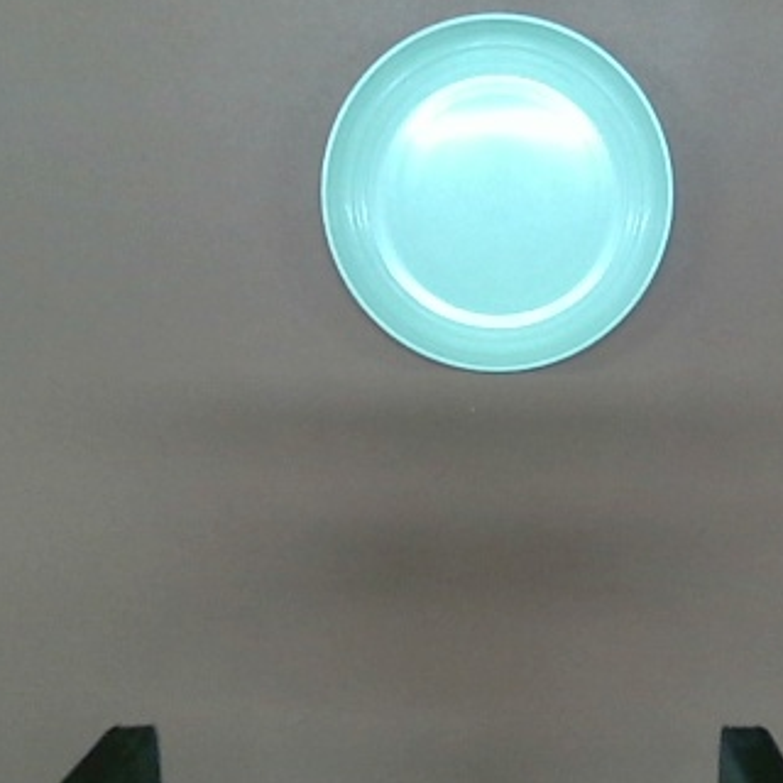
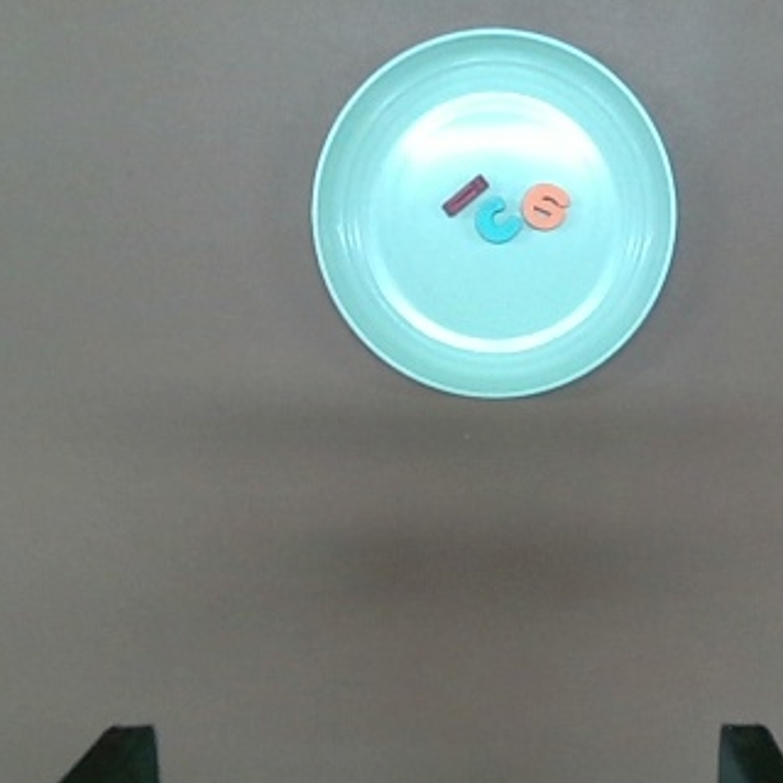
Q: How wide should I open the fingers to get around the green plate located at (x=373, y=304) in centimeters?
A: Best guess: 19.7 cm.
